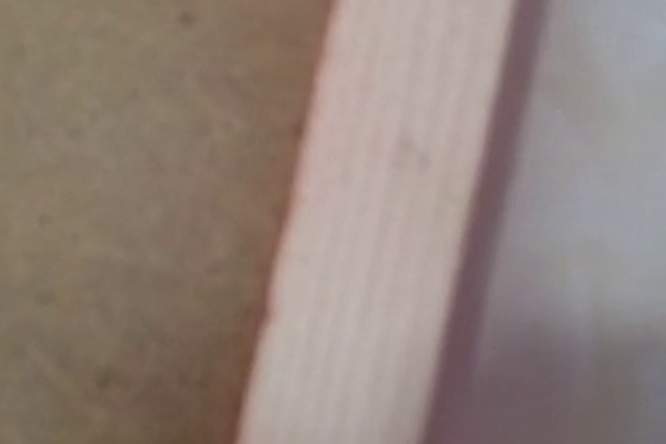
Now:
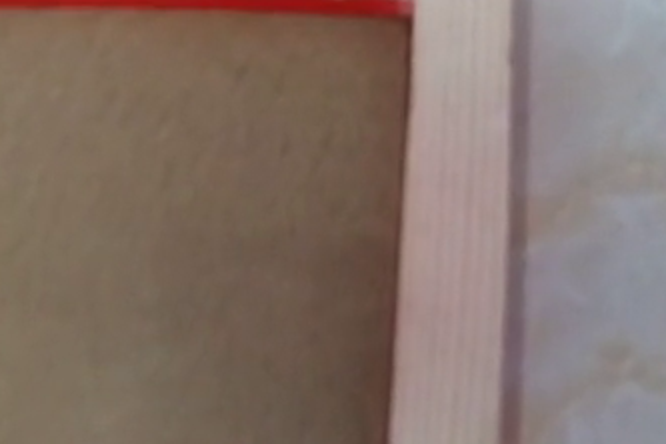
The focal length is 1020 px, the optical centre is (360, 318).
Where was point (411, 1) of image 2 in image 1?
out of view
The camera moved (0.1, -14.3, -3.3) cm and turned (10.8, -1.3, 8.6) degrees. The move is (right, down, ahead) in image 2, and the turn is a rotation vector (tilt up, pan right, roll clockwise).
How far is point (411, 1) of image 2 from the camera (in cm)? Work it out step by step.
Match in image 1: out of view, so can't triangulate
Depth ≈ 16.5 cm
